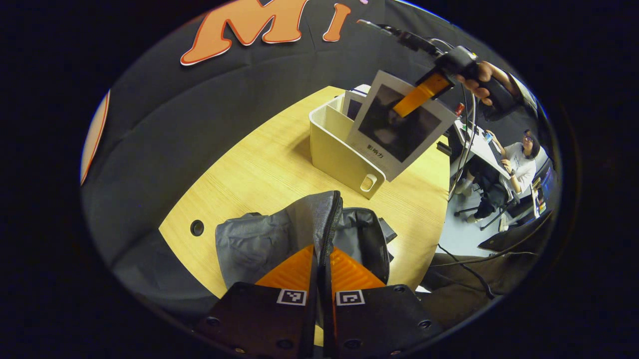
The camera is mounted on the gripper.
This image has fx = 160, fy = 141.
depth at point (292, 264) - 0.10 m
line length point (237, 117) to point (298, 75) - 0.31 m
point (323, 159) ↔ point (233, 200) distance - 0.29 m
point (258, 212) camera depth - 0.41 m
